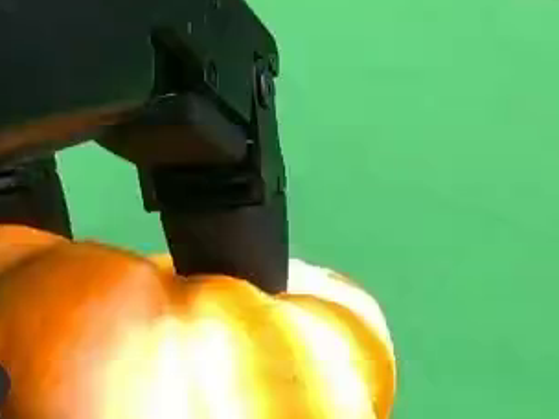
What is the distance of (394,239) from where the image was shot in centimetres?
23.5

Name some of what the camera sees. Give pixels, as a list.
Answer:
- orange-and-white pumpkin-shaped bread (195, 394)

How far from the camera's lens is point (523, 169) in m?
0.283

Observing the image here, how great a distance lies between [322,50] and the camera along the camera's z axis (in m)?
0.353

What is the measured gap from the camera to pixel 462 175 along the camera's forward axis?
27.5 centimetres

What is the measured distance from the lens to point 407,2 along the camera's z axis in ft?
1.377

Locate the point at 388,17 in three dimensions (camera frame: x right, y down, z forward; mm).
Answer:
(54, -97, 398)

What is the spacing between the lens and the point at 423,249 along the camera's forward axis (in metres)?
0.233

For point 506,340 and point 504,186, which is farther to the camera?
point 504,186

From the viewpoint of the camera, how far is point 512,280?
0.227 meters

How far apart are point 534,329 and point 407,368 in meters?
0.043

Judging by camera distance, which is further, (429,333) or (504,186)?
(504,186)

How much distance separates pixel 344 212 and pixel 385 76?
113 mm

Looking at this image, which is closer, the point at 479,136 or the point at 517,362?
the point at 517,362

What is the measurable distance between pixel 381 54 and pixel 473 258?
0.495 ft

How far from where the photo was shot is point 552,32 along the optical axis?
40.6 centimetres

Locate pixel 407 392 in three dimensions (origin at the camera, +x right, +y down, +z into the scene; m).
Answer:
(0.032, 0.046, 0.182)

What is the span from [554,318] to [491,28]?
0.738 ft
